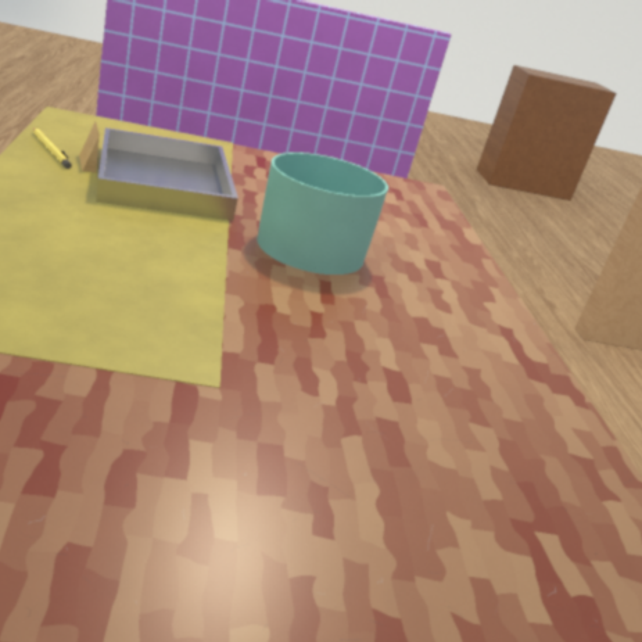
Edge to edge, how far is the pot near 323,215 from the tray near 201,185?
36 mm
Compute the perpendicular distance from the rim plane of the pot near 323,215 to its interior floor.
91 mm
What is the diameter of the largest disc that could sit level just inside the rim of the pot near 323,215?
127 mm
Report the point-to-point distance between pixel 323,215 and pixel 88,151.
346 mm
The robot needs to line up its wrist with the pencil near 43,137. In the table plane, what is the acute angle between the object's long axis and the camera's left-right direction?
54°
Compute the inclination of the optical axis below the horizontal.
27°
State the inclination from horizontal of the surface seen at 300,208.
89°
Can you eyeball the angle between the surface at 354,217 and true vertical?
1°
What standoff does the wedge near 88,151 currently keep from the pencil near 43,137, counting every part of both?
13 mm
